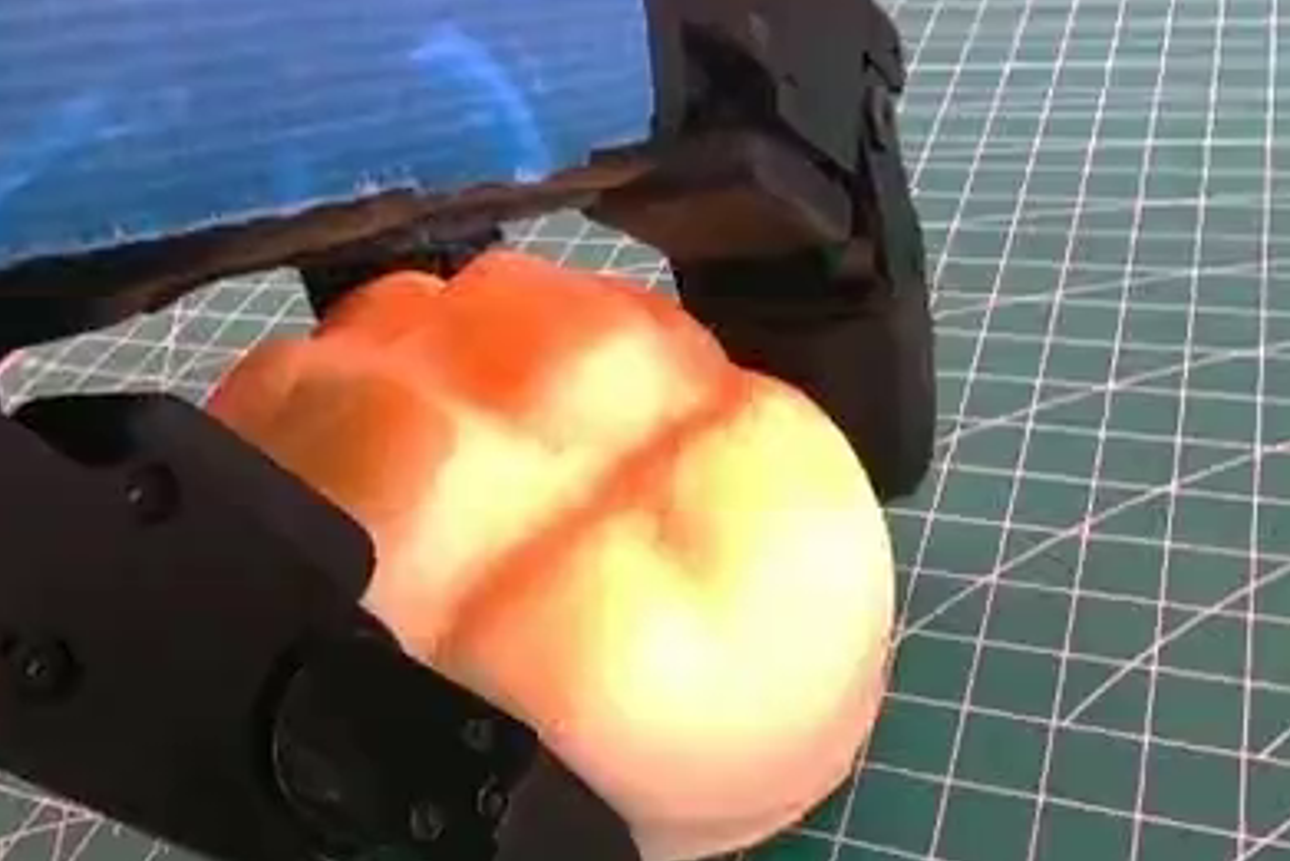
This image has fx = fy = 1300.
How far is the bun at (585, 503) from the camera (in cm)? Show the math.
Real span ≈ 7.1 cm
Edges: (354, 294), (861, 751)
Apparent span = √((861 - 354)² + (751 - 294)²) = 683 px
Distance from the camera = focal length · real span / apparent span = 1300 · 7.1 / 683 = 13.5 cm
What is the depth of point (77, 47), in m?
0.060
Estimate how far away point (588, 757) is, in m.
0.118
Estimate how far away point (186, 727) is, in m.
0.083
